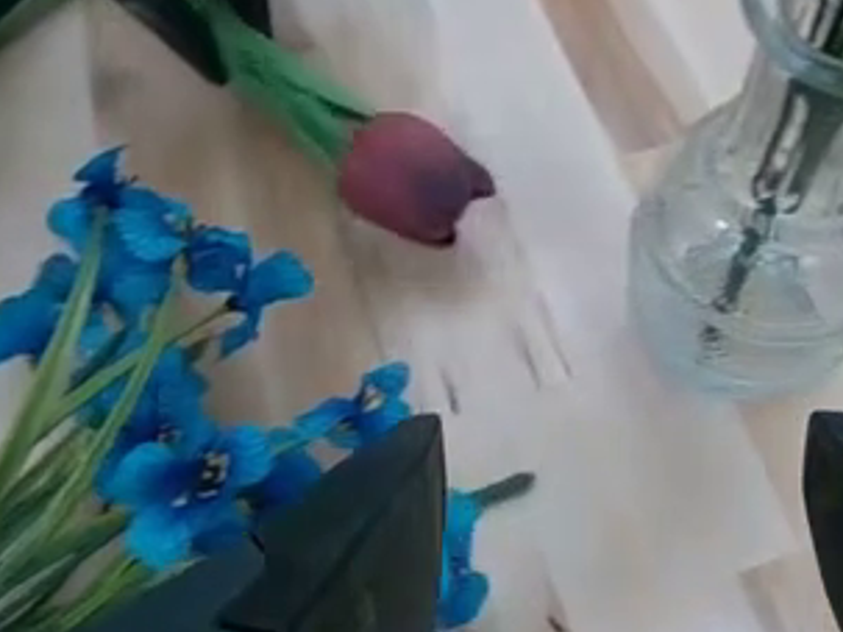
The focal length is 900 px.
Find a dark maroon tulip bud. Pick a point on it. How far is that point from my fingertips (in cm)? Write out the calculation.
Where the fingertips would meet: pixel (629, 456), depth ~ 10.9 cm
Dark maroon tulip bud: pixel (413, 176), depth ~ 27.5 cm
Ahead = object depth - fingertip depth = 27.5 - 10.9 = 16.6 cm
Right of the fingertips ~ -5.0 cm
Down from the fingertips ~ -5.7 cm
Distance = sqrt(ahead**2 + right**2 + down**2) = sqrt(16.6**2 + (-5.0)**2 + (-5.7)**2) = 18.2 cm
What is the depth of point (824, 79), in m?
0.17
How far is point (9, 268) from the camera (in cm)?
29.3
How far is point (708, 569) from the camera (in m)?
0.25
